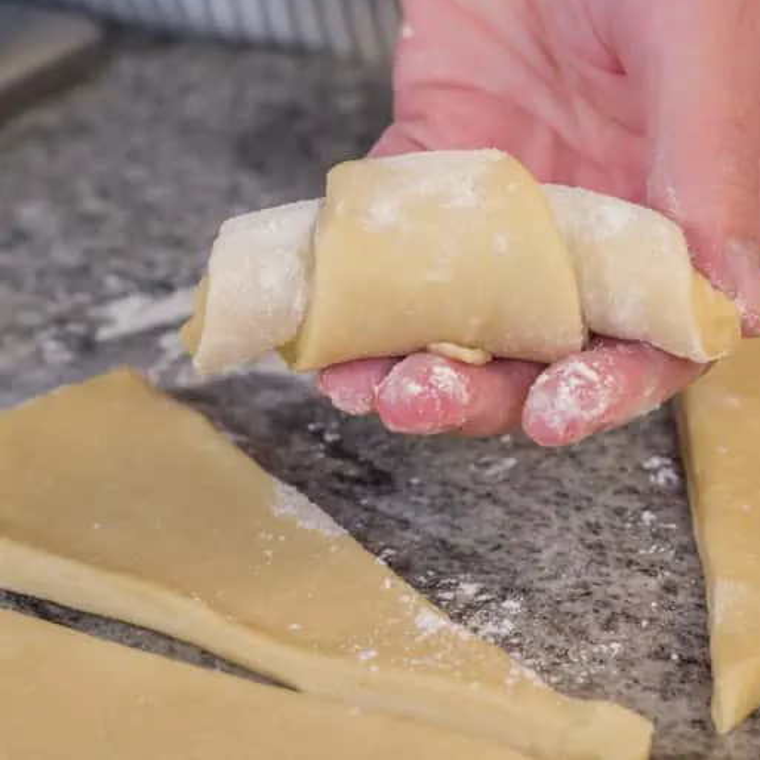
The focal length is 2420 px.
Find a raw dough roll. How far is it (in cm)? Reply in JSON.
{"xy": [451, 270], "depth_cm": 43.4}
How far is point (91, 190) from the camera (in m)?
0.587
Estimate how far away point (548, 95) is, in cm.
51.7
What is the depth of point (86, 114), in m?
0.626
